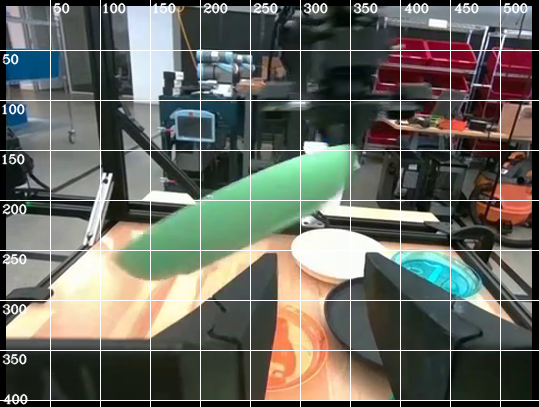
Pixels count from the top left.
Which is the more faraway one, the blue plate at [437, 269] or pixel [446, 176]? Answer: Pixel [446, 176].
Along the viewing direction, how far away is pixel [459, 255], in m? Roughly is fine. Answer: Around 0.7 m.
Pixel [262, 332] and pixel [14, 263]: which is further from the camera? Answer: Pixel [14, 263].
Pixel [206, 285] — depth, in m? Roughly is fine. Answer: Around 0.6 m.
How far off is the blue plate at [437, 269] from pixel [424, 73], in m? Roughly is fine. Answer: Around 3.7 m.
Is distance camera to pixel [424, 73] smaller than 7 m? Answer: Yes.
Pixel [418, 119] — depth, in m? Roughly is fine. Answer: Around 3.1 m.
